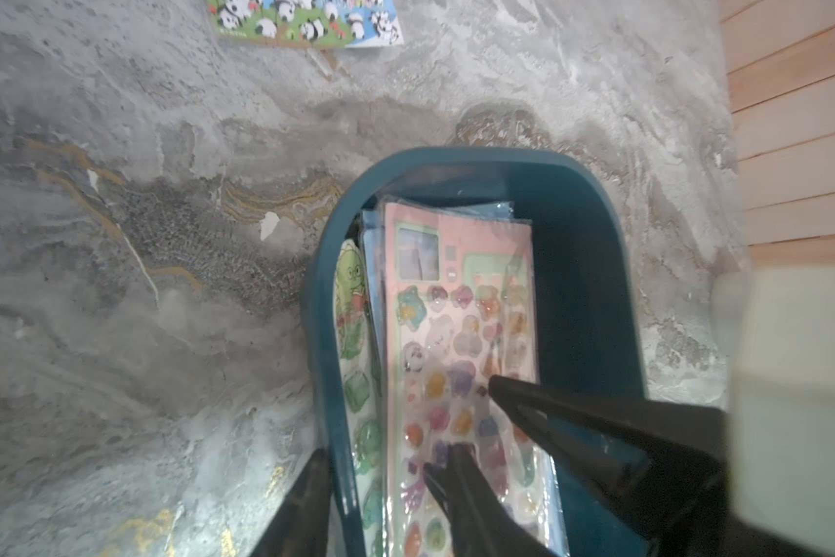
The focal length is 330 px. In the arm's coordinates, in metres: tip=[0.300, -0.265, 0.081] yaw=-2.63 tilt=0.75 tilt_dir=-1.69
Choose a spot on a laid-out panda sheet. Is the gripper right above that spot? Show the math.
Laid-out panda sheet: at (279, 10)
Going straight down, the gripper lands at: (350, 429)
Offset right in the picture ≈ -0.027 m
Offset up in the picture ≈ 0.173 m
Picture right, in the arm's axes = (cos(yaw), sin(yaw)) = (cos(-2.63), sin(-2.63)) = (-0.872, -0.490)
Picture up, in the arm's axes = (-sin(yaw), cos(yaw)) = (0.490, -0.872)
Move = offset right × picture right + offset up × picture up = -0.027 × (-0.872, -0.490) + 0.173 × (0.490, -0.872) = (0.108, -0.138) m
New position = tip + move = (0.300, -0.265) + (0.108, -0.138) = (0.408, -0.403) m
Length of the move = √(0.108² + (-0.138)²) = 0.175 m
Lined up (within 0.02 m)? 0.175 ≥ 0.02, so no
